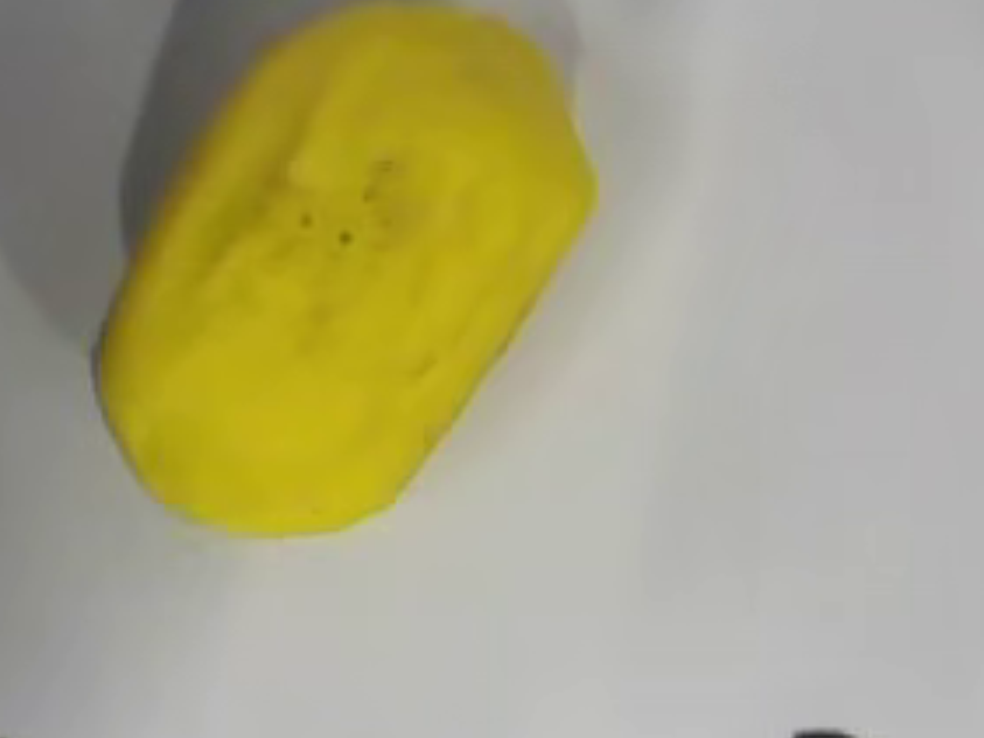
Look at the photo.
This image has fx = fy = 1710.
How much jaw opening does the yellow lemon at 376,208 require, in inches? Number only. 1.6
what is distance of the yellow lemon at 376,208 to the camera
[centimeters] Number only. 18.5
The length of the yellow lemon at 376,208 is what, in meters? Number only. 0.066
